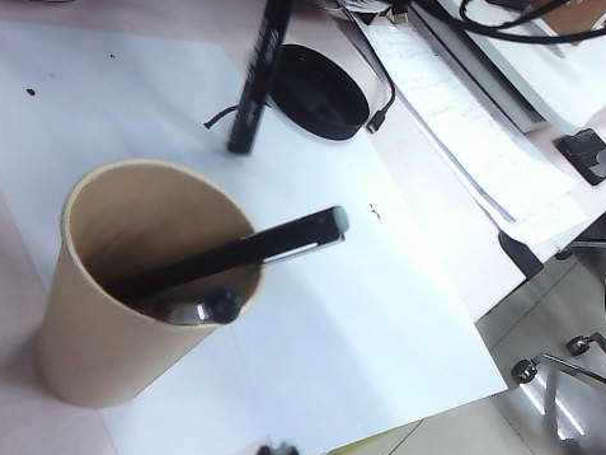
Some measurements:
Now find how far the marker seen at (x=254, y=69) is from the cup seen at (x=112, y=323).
0.22m

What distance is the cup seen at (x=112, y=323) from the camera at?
0.20m

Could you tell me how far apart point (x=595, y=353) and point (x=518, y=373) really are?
0.50m

